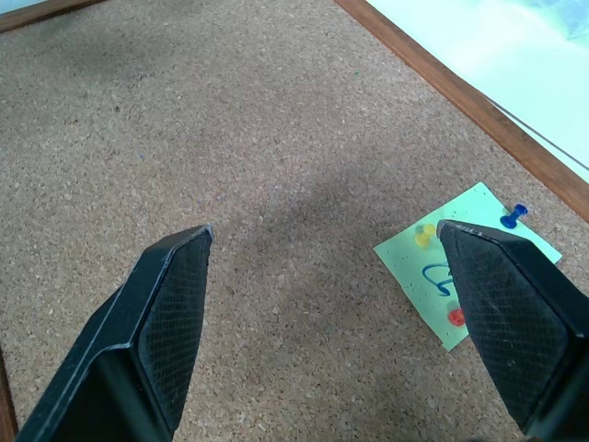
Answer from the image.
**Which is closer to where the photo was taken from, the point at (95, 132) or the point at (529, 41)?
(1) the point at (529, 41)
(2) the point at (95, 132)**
(2)

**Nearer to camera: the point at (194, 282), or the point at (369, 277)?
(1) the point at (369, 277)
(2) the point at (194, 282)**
(2)

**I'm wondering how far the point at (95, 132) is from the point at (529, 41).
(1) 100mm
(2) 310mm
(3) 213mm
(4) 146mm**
(2)

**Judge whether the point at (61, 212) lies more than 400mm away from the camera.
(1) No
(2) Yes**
(1)

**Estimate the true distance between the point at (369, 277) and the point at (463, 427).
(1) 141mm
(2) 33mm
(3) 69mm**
(3)

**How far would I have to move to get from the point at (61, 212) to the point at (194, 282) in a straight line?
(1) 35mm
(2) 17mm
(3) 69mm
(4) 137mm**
(4)

